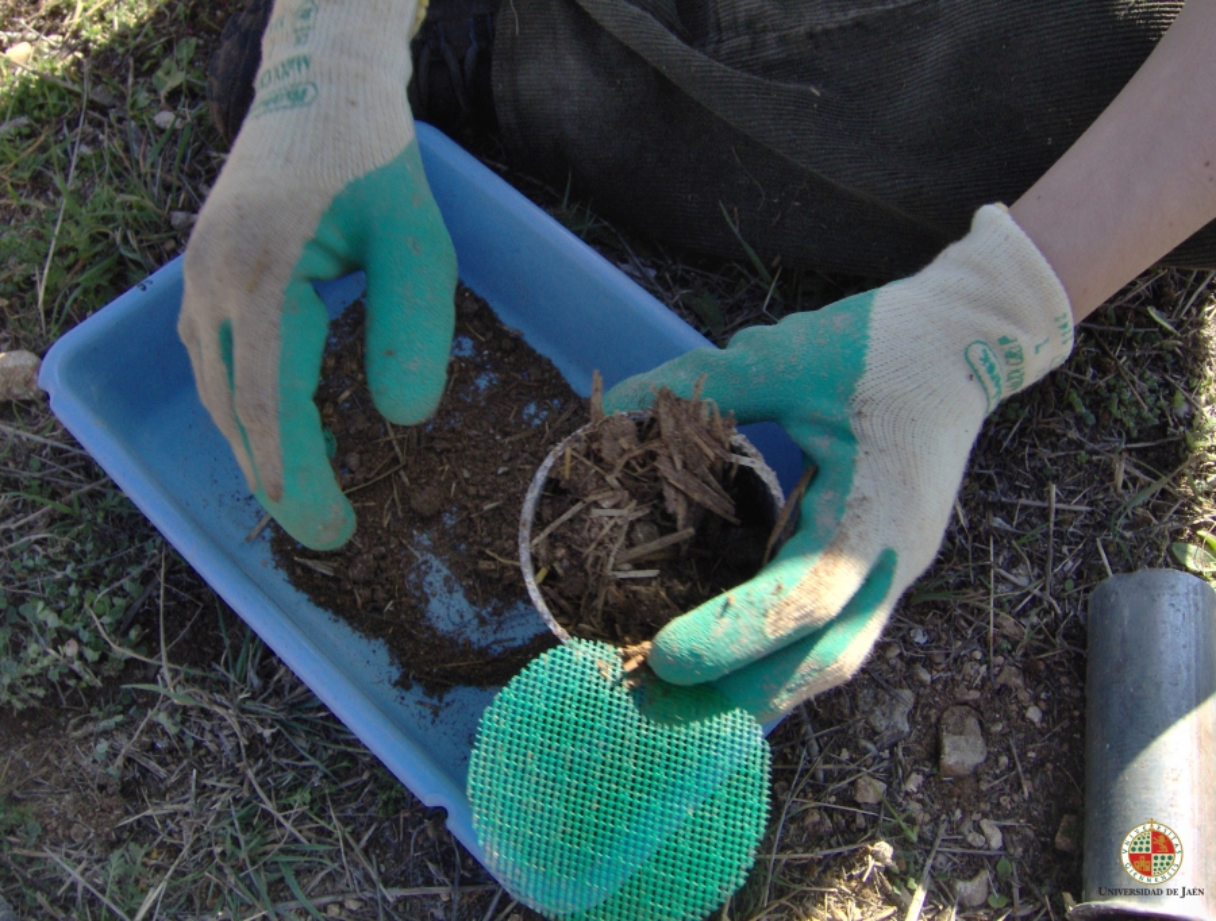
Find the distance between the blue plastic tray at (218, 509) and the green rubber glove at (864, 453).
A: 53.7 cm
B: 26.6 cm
B: 26.6 cm

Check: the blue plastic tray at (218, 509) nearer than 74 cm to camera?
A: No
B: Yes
B: Yes

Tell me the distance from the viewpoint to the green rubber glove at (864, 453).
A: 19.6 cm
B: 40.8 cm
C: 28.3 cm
B: 40.8 cm

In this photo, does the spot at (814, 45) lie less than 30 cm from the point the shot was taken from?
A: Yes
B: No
B: No

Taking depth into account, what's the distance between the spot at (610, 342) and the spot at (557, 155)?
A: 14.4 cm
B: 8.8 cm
B: 8.8 cm

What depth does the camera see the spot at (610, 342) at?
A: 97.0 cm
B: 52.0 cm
B: 52.0 cm

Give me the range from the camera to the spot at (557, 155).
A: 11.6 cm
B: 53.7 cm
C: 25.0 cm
B: 53.7 cm

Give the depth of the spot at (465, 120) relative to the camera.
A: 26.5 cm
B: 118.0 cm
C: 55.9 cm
C: 55.9 cm

